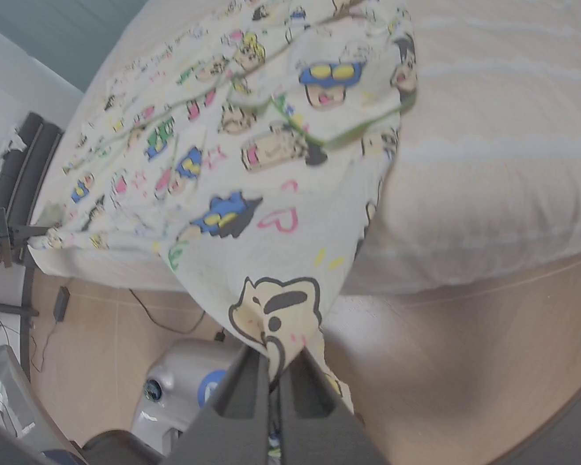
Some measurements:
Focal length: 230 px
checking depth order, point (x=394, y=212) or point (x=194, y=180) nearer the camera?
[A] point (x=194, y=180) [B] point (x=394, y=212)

[B]

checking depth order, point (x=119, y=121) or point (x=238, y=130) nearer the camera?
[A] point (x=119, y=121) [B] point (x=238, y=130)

[B]

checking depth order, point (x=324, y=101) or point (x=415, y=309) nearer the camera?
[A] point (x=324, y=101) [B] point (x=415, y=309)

[A]

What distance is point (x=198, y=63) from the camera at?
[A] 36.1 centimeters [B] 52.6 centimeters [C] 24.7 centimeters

[C]

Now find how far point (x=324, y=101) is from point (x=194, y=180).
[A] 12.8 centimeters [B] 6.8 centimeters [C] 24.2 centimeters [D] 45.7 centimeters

[A]

